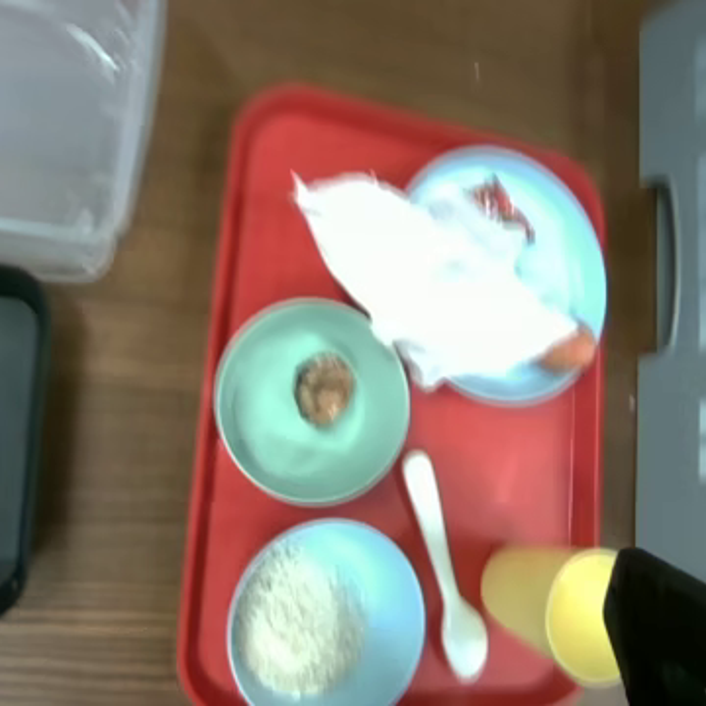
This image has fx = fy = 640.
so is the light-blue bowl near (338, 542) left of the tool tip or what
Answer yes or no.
No

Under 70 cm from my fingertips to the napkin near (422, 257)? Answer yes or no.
Yes

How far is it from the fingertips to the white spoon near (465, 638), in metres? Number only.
0.379

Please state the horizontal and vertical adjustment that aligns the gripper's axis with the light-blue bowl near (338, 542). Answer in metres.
right 0.022, down 0.202

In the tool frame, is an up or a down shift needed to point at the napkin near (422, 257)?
down

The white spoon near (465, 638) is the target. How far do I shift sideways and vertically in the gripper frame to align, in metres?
right 0.109, down 0.284

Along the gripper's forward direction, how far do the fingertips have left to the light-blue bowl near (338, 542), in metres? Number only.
0.228

